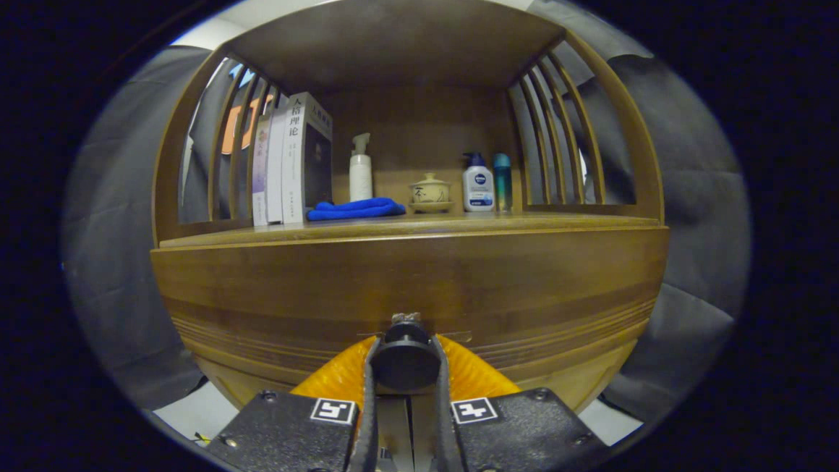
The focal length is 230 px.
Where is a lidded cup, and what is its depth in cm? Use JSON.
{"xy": [429, 192], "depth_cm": 40.7}
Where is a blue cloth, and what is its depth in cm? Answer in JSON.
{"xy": [356, 208], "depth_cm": 35.2}
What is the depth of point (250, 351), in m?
0.160
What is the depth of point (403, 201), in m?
0.483
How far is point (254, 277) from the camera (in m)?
0.153
